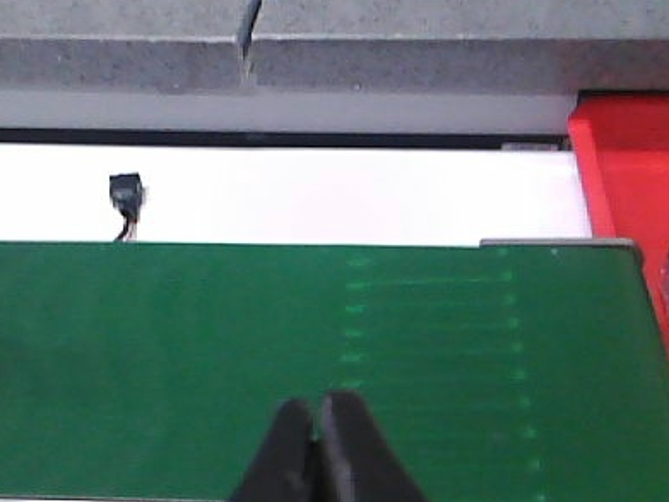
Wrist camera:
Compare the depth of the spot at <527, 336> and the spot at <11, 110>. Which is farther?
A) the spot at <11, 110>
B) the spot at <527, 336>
A) the spot at <11, 110>
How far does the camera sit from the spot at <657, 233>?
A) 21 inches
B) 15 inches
A) 21 inches
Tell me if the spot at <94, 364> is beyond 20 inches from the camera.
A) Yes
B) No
B) No
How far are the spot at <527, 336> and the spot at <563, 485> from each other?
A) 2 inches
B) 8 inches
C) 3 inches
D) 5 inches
C) 3 inches
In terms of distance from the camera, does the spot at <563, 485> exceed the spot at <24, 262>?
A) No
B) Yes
A) No
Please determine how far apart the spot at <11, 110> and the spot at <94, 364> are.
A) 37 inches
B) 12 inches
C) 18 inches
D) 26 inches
B) 12 inches
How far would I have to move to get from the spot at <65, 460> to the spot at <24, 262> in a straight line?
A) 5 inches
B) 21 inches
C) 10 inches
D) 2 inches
A) 5 inches
